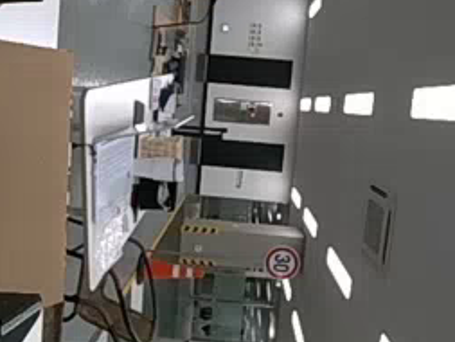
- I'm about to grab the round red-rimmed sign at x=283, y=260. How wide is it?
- The round red-rimmed sign at x=283, y=260 is roughly 419 mm across.
